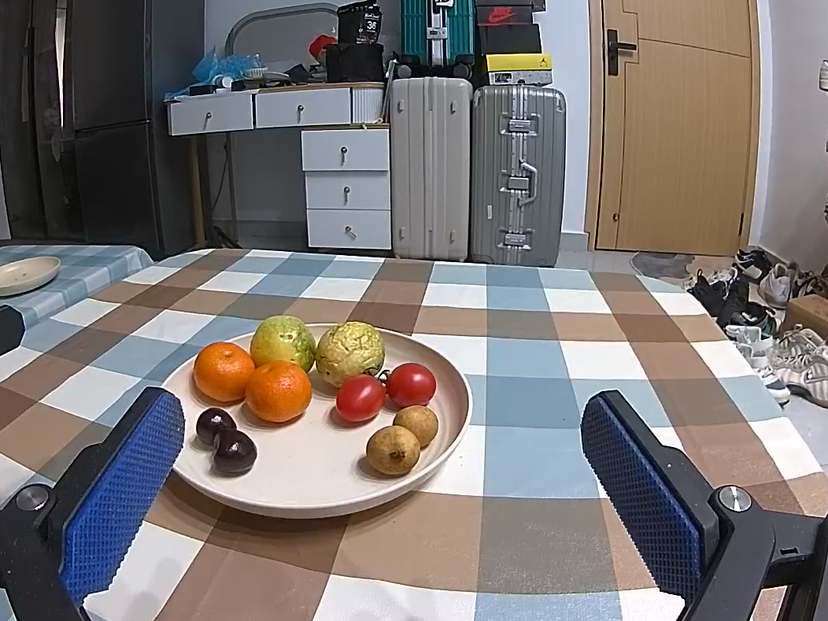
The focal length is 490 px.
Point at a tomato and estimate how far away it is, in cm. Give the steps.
Location: (410, 386)
Edges: (386, 387), (435, 382)
Size in the image = √((435 − 386)² + (387 − 382)²) = 49 px
Real size ≈ 3.3 cm
Distance from the camera = focal length × real size / size in the image = 490 × 3.3 / 49 = 33.0 cm
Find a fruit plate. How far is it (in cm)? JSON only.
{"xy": [310, 468], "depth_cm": 25.9}
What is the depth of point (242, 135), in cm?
243.7
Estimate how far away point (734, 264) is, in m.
1.859
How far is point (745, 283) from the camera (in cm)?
143.2
